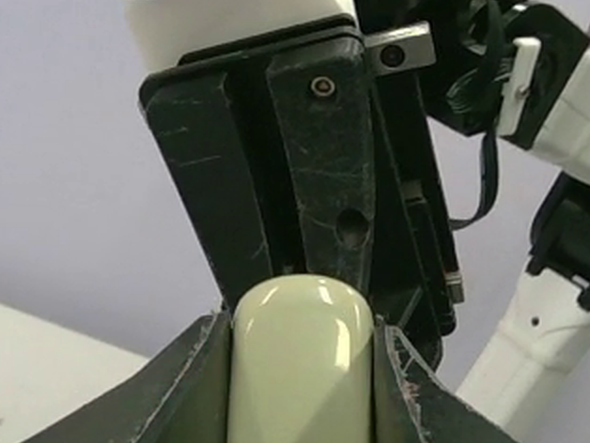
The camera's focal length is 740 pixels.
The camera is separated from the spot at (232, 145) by 18.3 cm.
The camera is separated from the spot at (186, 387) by 10.3 cm.
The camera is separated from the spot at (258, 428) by 13.1 cm.
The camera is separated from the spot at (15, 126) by 83.7 cm.
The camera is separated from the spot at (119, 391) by 10.3 cm.
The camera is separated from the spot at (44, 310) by 90.3 cm.
